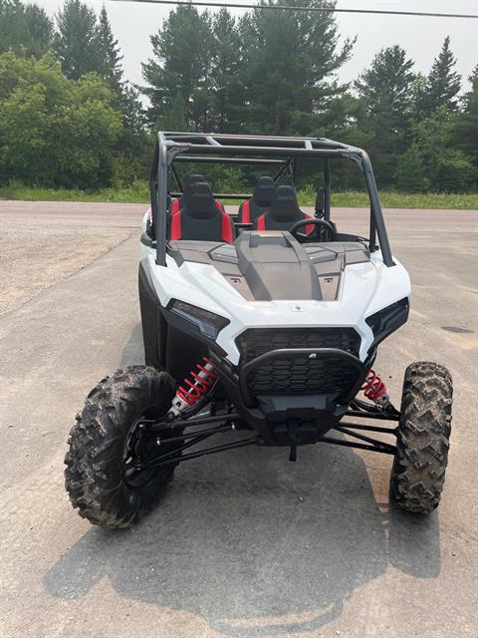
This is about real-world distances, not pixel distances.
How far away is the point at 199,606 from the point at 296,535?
24.0 inches

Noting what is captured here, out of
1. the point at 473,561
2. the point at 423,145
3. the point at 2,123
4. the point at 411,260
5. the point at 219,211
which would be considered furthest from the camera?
the point at 423,145

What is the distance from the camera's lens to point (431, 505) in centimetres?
249

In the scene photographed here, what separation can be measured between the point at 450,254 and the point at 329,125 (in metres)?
24.8

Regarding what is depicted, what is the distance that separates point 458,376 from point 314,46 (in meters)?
34.2

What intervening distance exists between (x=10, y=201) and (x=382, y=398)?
22.0 meters

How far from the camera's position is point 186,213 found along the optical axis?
14.2 feet

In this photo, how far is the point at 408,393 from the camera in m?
2.61

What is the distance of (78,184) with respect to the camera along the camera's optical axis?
32656 millimetres

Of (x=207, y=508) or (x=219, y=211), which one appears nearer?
(x=207, y=508)

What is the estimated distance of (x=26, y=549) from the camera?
2.35 m

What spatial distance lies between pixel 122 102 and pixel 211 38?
30.1ft

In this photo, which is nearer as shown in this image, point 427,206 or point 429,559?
point 429,559

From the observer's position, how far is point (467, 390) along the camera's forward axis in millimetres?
4188

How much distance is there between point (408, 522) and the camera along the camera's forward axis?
8.53 feet

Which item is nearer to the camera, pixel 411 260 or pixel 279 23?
pixel 411 260

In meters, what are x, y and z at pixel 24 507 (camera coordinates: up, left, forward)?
(-0.96, 1.09, 2.63)

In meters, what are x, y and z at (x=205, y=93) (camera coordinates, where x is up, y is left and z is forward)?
(15.61, 2.31, 35.91)

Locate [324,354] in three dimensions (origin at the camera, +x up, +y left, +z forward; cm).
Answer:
(-15, -36, 217)

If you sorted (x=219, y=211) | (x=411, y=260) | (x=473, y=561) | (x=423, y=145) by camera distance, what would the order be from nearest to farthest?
(x=473, y=561), (x=219, y=211), (x=411, y=260), (x=423, y=145)

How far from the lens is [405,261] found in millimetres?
9766

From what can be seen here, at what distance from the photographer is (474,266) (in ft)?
31.1

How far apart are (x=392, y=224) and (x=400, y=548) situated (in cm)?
1471
